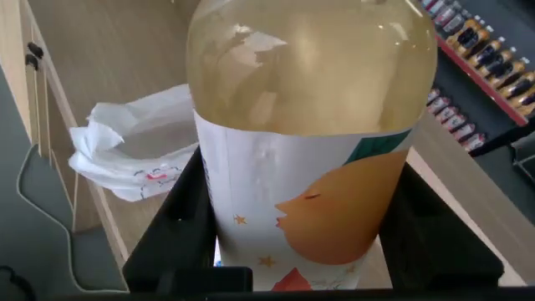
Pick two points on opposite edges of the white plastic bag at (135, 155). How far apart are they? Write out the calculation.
Actual span ≈ 13.6 cm
Edges: (124, 104), (145, 197)
Span in the image = √((145 − 124)² + (197 − 104)²) = 95 px
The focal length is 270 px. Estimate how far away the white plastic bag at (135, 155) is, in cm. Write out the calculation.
Depth = focal length × actual span / span in the image = 270 × 13.6 / 95 = 38.7 cm
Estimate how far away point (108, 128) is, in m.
0.33
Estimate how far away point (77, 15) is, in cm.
51.4
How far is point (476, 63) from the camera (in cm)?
79.9
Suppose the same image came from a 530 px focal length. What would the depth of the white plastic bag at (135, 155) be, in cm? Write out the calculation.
Depth = focal length × actual span / span in the image = 530 × 13.6 / 95 = 75.9 cm
